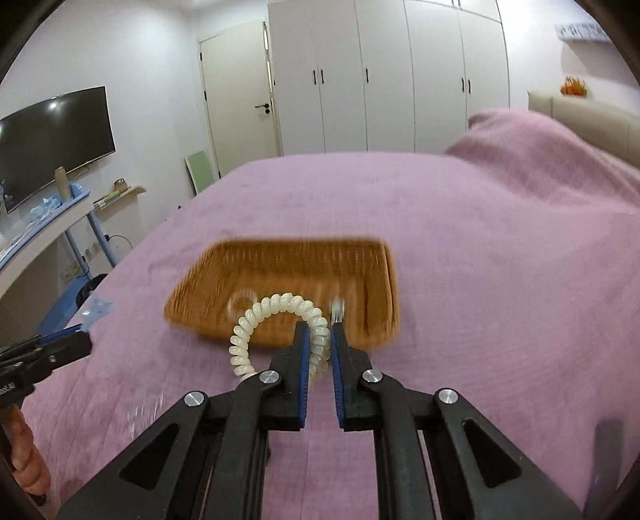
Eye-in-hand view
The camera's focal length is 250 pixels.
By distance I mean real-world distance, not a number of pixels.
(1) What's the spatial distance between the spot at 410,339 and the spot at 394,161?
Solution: roughly 1.022 meters
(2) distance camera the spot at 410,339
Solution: The spot at 410,339 sits about 0.291 meters away.
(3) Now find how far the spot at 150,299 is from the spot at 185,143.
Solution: I'd say 2.385 meters.
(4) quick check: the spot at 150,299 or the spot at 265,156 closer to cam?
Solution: The closer one is the spot at 150,299.
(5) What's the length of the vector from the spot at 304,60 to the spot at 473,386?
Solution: 2.213 meters
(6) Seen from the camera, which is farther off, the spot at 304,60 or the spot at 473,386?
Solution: It's the spot at 304,60.
